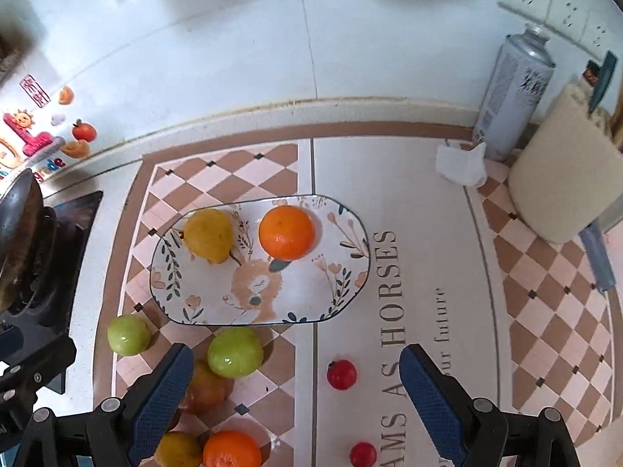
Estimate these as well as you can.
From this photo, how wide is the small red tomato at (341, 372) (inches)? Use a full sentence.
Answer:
The small red tomato at (341, 372) has a width of 1.3 in.
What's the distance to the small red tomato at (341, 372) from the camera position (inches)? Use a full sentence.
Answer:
Measured from the camera, the small red tomato at (341, 372) is 10.7 in away.
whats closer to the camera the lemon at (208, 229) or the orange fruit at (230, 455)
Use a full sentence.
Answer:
Comparing the lemon at (208, 229) and the orange fruit at (230, 455), the smaller distance from the camera belongs to the orange fruit.
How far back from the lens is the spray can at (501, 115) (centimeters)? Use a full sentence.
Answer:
The spray can at (501, 115) appears at a camera distance of 28.2 cm.
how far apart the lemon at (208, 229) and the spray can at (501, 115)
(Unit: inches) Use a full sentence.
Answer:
The distance separating the lemon at (208, 229) and the spray can at (501, 115) is roughly 17.7 in.
